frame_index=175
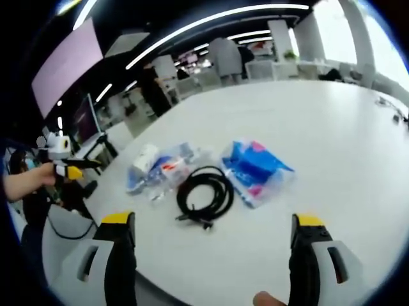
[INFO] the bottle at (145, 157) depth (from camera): 318mm
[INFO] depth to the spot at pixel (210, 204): 210mm
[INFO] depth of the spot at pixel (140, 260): 161mm
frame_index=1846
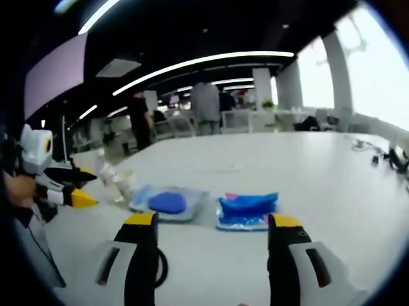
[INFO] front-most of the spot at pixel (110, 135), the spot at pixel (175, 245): the spot at pixel (175, 245)
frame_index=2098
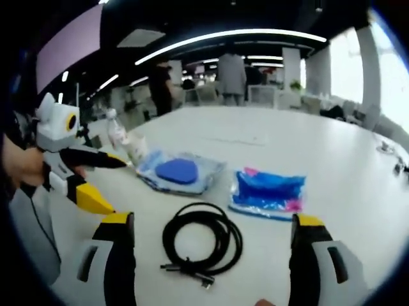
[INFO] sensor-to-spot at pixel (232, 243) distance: 158mm
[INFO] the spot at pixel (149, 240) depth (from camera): 164mm
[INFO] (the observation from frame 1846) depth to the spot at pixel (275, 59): 3627mm
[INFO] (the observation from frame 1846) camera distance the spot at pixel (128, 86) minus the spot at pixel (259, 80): -812mm
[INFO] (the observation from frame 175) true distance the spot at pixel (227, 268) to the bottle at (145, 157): 302mm
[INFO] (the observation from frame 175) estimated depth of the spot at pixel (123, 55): 2791mm
